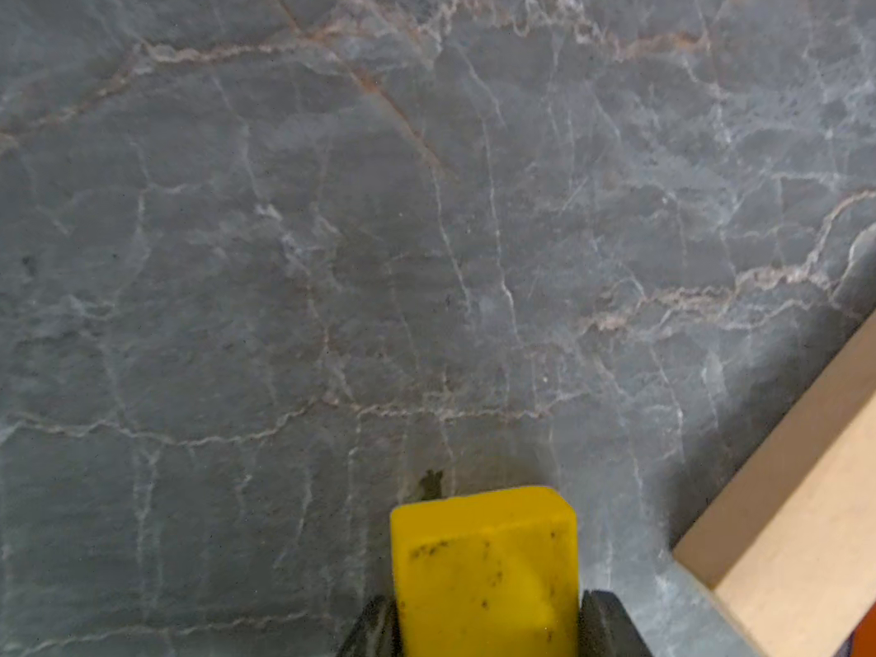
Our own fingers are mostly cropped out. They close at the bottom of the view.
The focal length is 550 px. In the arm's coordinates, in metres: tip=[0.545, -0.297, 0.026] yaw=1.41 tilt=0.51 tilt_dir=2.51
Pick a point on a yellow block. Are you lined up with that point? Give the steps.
Yellow block: pixel (486, 551)
Where the gripper would land: (491, 634)
Gap right in the image ≈ -0.004 m
Gap up in the image ≈ 0.020 m
Image right, in the arm's axes = (cos(yaw), sin(yaw)) = (cos(1.41), sin(1.41)) = (0.160, 0.987)
Image up, in the arm's axes = (-sin(yaw), cos(yaw)) = (-0.987, 0.160)
Move = gap right × image right + gap up × image up = -0.004 × (0.160, 0.987) + 0.020 × (-0.987, 0.160) = (-0.020, -0.001) m
Target = tip + move = (0.545, -0.297) + (-0.020, -0.001) = (0.525, -0.298) m
Length of the move = √((-0.020)² + (-0.001)²) = 0.02002 m
Lined up (within 0.02 m)? 0.02002 ≥ 0.02, so no
